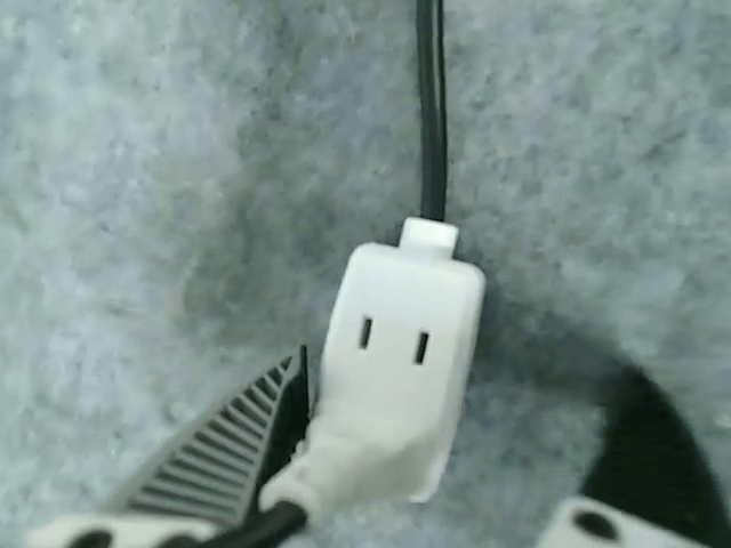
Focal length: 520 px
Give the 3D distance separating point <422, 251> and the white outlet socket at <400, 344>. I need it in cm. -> about 2.1cm
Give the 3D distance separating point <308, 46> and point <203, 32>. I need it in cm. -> about 2.8cm
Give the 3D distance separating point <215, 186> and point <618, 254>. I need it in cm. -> about 10.0cm
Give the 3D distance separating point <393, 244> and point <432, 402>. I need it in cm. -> about 4.1cm
